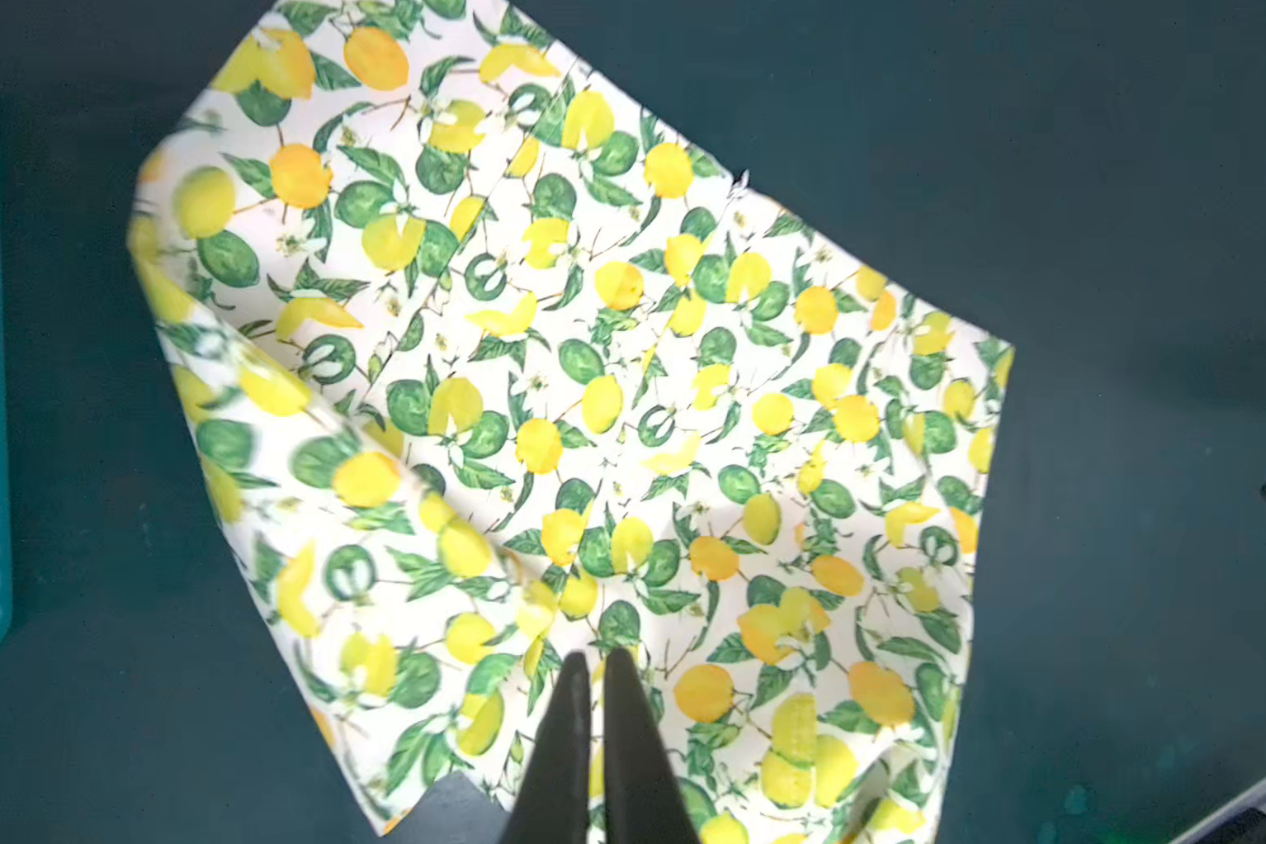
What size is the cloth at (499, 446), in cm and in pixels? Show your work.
Real size ≈ 36.5 cm
Edges: (138, 185), (947, 771)
Size in the image = √((947 − 138)² + (771 − 185)²) = 999 px
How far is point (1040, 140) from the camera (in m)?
0.311
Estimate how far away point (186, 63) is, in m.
0.215
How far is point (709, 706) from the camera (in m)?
0.241
